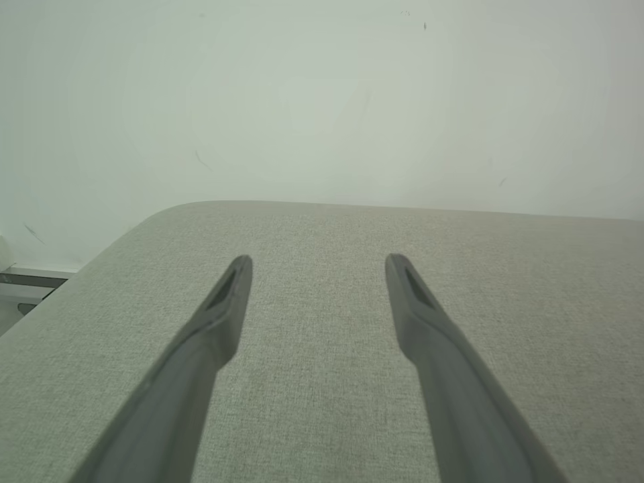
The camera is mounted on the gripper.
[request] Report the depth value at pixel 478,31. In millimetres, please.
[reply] Estimated at 523 mm.
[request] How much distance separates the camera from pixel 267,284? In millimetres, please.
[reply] The camera is 305 mm from pixel 267,284.
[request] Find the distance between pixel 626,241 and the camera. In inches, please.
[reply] It's 15.4 in away.
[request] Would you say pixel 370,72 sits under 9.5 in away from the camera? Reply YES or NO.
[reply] NO
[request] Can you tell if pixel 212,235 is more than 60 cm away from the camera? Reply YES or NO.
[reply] NO
